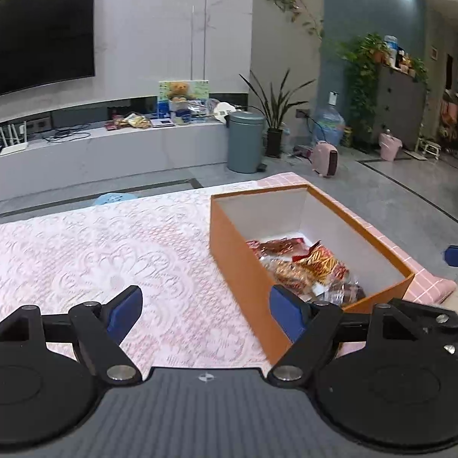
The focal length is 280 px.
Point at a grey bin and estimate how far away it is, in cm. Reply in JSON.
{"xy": [245, 144], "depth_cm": 179.1}
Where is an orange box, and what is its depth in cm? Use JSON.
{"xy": [262, 213], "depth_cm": 53.1}
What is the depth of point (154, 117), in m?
1.903
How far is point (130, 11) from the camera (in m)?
1.437
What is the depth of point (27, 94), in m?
1.466
